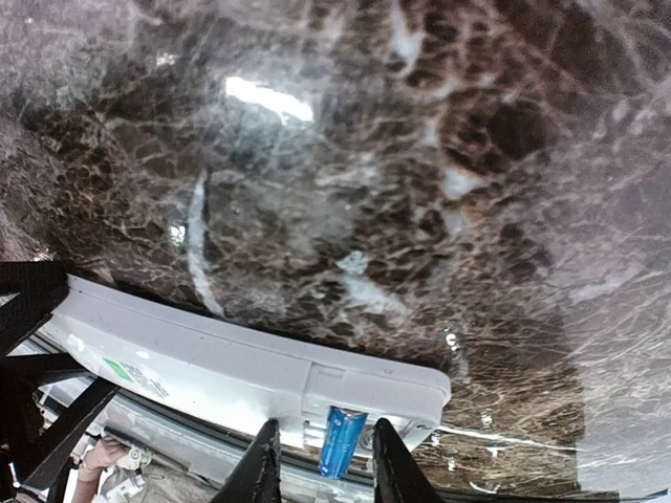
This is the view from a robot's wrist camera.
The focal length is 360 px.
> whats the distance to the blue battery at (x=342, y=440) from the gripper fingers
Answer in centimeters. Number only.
0.5
